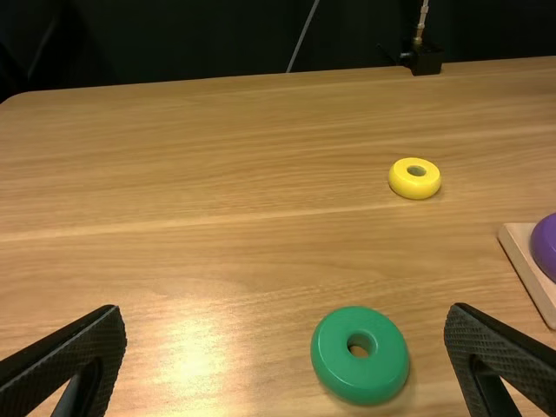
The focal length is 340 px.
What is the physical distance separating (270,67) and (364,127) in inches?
11.45

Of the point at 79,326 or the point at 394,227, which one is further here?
the point at 394,227

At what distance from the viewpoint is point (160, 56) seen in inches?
23.72

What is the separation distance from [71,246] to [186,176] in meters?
0.13

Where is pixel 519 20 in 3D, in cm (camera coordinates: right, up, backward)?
(46.1, 36.1, -65.2)

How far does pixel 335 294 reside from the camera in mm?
248

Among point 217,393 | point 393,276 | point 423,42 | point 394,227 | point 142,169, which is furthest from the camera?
point 423,42

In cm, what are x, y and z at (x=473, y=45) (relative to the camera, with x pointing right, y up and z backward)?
(38.3, 32.2, -67.1)

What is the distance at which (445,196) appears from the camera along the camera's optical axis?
324mm

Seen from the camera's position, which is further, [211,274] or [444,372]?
[211,274]

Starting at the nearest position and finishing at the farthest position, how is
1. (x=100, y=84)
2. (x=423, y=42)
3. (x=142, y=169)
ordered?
(x=142, y=169) → (x=423, y=42) → (x=100, y=84)

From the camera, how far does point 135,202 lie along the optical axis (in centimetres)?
33.6

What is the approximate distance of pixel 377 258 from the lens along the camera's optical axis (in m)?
0.27

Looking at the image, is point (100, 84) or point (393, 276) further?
point (100, 84)

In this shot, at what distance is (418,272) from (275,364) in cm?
12.8

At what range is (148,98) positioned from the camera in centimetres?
52.5

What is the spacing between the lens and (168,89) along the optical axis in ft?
1.80

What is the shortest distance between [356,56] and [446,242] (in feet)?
1.57

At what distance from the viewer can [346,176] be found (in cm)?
35.4

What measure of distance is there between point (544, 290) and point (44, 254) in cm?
38.3

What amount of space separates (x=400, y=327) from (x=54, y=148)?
0.44 metres

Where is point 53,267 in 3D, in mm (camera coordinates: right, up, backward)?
(-188, -50, -278)

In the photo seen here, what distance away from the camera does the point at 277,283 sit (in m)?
0.26
